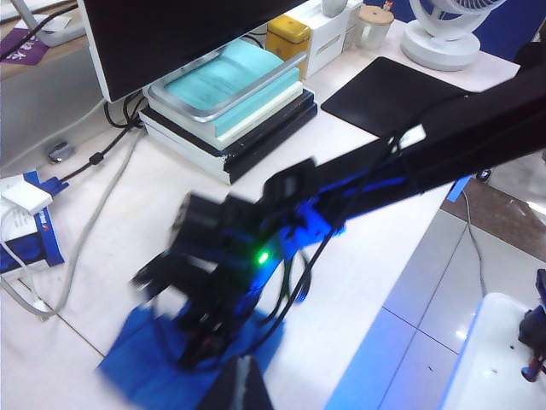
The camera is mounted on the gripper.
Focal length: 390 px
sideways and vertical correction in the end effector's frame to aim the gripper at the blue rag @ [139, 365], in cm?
The gripper should go 16.1 centimetres to the left and 31.2 centimetres down.
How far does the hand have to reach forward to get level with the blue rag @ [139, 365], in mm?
248 millimetres or so.
